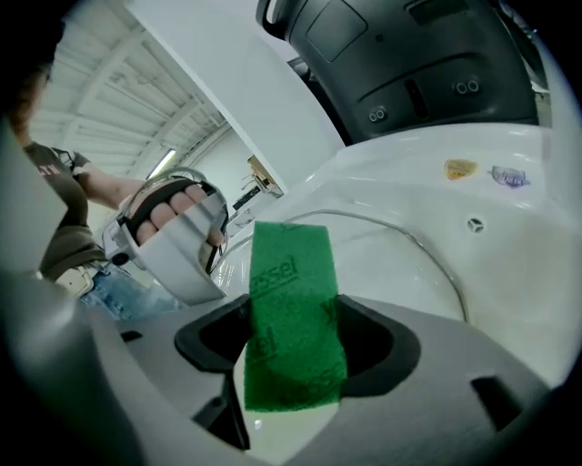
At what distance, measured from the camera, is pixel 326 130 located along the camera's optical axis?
1.188 feet

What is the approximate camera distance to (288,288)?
10.1cm

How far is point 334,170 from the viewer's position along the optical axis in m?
0.32

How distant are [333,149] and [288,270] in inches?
16.57

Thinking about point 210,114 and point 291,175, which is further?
point 210,114

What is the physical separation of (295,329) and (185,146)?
13.205 ft

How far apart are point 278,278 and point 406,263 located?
0.17m

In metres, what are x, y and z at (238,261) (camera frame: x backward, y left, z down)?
(-0.312, 0.126, 0.077)

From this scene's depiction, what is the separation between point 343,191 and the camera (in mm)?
287

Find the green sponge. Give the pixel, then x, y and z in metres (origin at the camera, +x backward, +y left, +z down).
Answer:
(289, 301), at (-0.098, 0.001, 0.056)

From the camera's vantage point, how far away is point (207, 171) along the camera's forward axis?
115.79 inches

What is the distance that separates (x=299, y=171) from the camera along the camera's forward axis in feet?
1.28

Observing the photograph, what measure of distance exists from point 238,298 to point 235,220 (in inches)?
25.92

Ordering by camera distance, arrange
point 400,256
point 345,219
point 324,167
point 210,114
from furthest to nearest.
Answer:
point 210,114, point 324,167, point 345,219, point 400,256

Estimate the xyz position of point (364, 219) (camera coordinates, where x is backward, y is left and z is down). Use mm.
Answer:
(-215, -122, -16)

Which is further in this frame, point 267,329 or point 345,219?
point 345,219

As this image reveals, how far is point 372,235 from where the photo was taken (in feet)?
0.61

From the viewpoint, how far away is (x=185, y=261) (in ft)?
0.25
